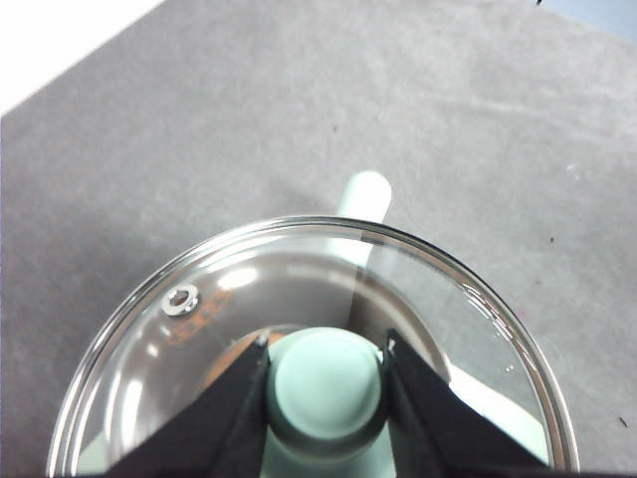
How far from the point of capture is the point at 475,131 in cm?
49.4

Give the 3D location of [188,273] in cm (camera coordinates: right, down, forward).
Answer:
(-5.1, 1.3, 16.9)

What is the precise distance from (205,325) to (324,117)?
0.362m

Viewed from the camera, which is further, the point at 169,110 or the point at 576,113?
the point at 576,113

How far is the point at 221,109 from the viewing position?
0.481 meters

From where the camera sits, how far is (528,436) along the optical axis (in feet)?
0.476

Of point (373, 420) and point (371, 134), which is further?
point (371, 134)

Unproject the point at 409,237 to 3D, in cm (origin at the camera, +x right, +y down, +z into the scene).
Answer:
(3.3, -0.1, 17.9)

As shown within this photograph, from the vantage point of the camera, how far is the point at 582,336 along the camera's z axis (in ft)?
1.253

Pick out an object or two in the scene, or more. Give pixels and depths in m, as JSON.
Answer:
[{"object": "lid", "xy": [300, 340], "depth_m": 0.106}]

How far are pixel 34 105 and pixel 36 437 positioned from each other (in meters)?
0.327

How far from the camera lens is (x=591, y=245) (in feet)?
1.410

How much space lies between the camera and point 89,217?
40.1 cm

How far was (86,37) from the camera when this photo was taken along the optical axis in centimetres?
49.8

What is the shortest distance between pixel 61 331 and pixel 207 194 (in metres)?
0.164

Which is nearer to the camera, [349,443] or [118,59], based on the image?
[349,443]

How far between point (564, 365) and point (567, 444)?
261 mm

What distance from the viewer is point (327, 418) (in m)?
0.096
